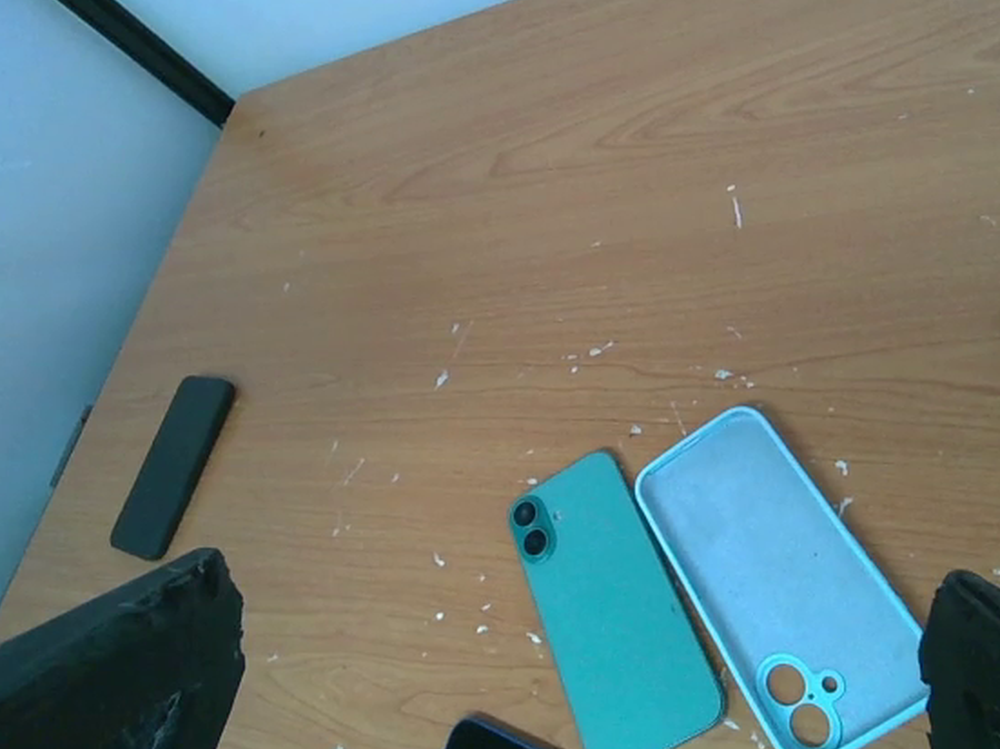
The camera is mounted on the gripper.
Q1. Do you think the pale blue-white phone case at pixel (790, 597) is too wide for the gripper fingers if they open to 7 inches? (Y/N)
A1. N

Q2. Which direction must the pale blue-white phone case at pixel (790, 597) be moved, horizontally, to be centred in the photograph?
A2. left

